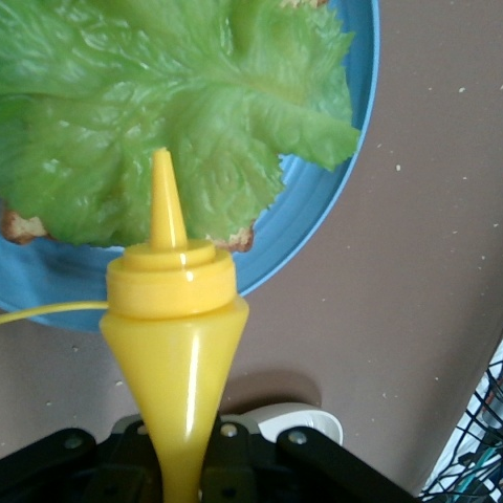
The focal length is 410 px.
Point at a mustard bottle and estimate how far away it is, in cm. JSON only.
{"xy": [172, 324], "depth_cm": 10.3}
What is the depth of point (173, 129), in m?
0.151
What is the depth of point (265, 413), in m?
0.305
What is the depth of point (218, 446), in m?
0.111
